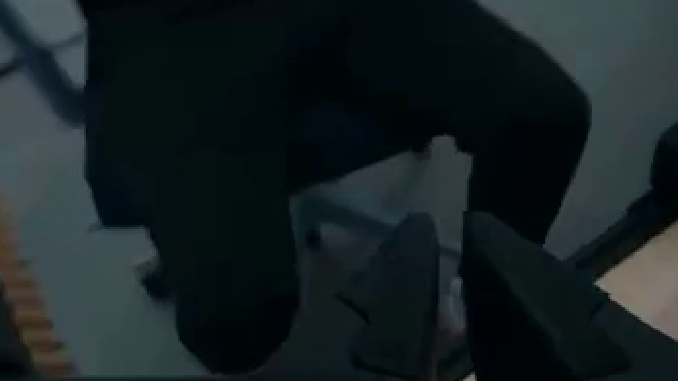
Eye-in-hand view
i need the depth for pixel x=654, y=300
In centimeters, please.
About 35.7cm.
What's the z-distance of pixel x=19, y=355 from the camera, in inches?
About 17.0in.
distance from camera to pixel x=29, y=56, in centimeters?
About 99.5cm.
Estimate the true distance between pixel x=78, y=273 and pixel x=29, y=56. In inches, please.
About 26.6in.
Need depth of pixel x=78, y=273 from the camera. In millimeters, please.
About 1541mm.
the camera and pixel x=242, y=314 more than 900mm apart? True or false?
False.
